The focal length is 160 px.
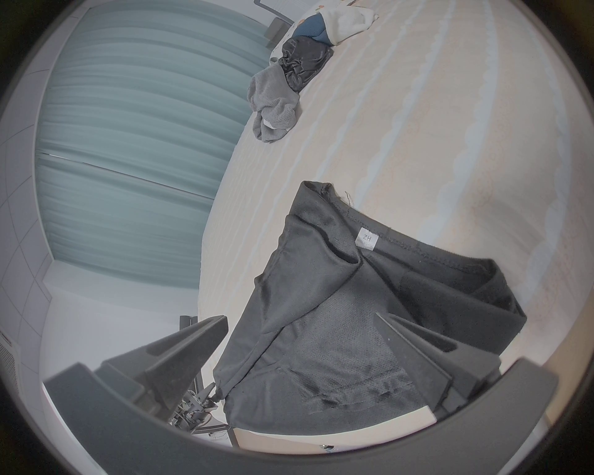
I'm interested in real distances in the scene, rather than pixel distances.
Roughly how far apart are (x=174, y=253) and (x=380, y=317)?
91.76 inches

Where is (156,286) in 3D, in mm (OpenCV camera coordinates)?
(-2216, 762, 1954)

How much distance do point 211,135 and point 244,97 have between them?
1.401 feet

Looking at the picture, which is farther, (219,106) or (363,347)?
(219,106)

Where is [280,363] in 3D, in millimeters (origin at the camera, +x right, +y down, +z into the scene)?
(-21, 159, 171)

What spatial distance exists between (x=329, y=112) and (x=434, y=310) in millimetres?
290

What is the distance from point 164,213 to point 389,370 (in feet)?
6.532

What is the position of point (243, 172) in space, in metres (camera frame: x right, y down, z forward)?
(-0.207, -0.250, 0.572)

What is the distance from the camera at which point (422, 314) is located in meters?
0.081

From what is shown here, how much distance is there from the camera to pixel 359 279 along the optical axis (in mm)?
125

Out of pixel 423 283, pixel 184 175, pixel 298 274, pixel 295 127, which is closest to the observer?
pixel 423 283

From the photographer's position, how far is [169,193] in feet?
4.196

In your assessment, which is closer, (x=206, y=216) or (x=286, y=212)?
(x=286, y=212)

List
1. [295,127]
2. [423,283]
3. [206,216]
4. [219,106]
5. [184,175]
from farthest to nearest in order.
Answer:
[206,216], [184,175], [219,106], [295,127], [423,283]

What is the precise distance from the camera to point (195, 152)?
1.161 metres

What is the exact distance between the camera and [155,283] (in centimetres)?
192.0

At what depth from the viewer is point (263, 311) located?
8.58 inches

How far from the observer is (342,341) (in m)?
0.120

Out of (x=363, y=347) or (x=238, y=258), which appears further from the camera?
(x=238, y=258)

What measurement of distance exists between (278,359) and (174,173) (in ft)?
5.496

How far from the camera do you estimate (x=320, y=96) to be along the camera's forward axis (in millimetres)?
254

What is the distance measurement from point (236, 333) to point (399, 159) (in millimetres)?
409

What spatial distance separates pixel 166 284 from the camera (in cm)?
201.5
